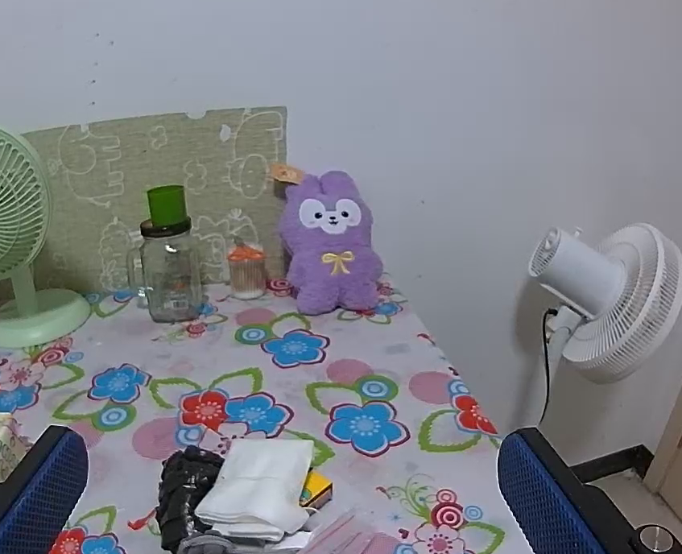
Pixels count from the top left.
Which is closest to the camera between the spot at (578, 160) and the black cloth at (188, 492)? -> The black cloth at (188, 492).
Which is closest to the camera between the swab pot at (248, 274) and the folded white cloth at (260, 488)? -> The folded white cloth.
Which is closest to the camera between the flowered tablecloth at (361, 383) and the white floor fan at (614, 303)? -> The flowered tablecloth.
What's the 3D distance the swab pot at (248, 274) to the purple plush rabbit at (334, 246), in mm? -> 140 mm.
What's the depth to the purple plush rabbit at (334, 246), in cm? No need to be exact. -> 70 cm.
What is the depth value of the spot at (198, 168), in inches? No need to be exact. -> 29 in.
